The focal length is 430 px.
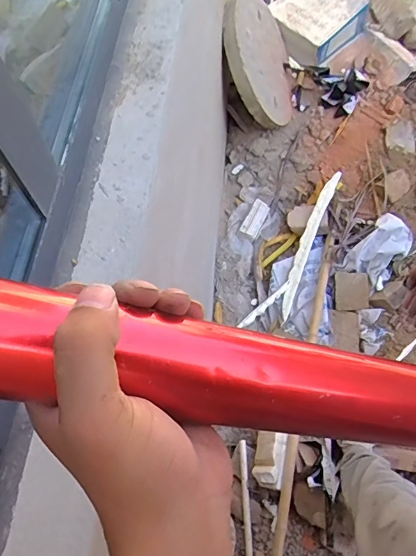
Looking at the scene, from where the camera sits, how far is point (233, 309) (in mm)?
1617

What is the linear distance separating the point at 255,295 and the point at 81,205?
1.141 meters

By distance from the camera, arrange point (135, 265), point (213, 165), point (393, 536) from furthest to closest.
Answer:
point (213, 165), point (393, 536), point (135, 265)

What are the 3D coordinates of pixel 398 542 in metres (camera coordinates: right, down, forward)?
(0.288, 0.401, 0.637)

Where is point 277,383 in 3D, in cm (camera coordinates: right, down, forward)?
(3.7, 5.7, 22.8)

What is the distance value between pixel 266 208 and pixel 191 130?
0.420 m

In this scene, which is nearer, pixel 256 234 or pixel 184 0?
pixel 184 0

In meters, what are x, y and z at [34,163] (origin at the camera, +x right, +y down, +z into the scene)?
(-0.191, -0.125, 0.474)

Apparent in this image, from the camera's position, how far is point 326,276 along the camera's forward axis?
1.595 metres

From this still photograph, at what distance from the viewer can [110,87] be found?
68.7cm

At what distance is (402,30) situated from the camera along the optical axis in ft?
6.081

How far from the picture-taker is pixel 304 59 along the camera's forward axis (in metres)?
1.821

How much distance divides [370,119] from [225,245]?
2.637 ft

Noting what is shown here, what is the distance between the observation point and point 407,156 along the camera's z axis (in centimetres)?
176.8

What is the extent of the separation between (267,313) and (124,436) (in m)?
1.451

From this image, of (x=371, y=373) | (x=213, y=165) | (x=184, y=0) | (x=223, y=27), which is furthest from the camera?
(x=213, y=165)

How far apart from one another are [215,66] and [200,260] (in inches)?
27.02

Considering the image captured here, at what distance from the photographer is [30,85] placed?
221.1cm

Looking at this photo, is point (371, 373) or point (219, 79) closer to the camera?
point (371, 373)

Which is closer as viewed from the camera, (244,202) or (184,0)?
(184,0)

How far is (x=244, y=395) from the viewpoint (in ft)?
0.721

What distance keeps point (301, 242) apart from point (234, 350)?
4.961 ft

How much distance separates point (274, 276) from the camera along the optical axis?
1.603 metres
